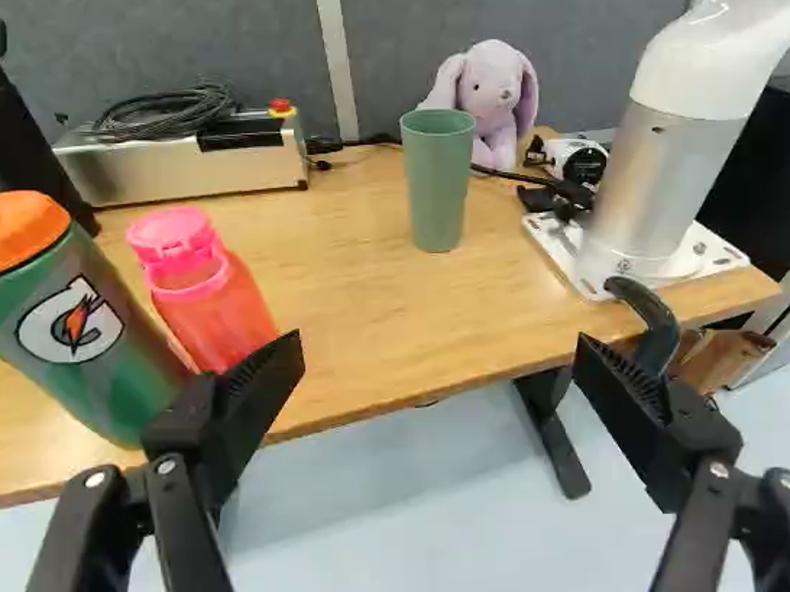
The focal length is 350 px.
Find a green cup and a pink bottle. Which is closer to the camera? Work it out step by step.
Green cup: pixel (442, 145), depth: about 37.6 cm
Pink bottle: pixel (206, 297), depth: about 24.9 cm
Compare the depths: 24.9 < 37.6
Closer: pink bottle
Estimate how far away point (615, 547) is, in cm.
74.5
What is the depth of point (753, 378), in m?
1.069
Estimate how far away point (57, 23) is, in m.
0.543
